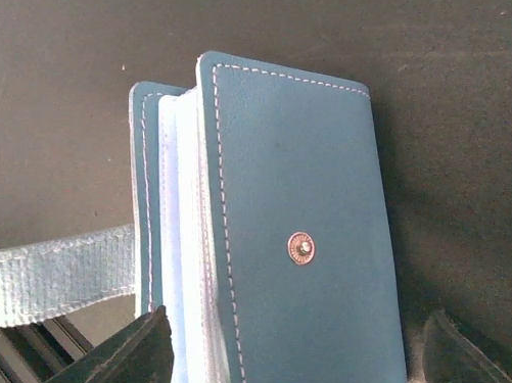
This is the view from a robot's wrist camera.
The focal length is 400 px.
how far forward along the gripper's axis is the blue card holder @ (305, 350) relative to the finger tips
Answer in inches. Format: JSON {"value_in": 0.2}
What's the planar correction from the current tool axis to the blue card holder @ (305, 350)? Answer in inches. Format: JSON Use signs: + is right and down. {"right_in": 0.1, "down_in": 0.5}
